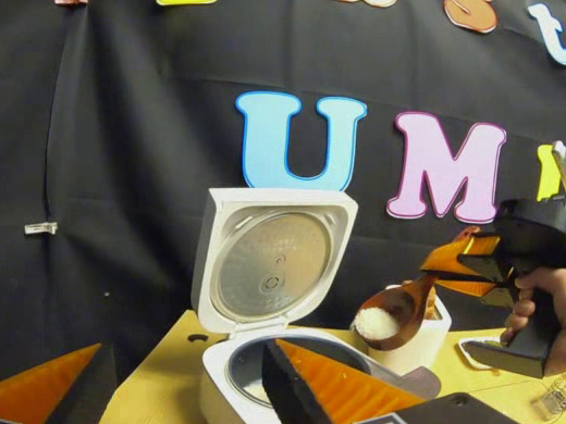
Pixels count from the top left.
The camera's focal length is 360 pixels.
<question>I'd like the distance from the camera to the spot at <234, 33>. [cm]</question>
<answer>Maybe 80.4 cm.</answer>
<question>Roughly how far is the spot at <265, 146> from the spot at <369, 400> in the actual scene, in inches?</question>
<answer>About 31.2 in apart.</answer>
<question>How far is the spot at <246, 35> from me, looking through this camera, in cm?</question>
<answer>80.8 cm.</answer>
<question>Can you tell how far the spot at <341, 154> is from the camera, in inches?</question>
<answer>I'd estimate 33.7 in.</answer>
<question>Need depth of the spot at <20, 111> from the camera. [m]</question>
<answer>0.612 m, roughly.</answer>
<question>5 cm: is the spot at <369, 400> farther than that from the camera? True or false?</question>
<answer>true</answer>
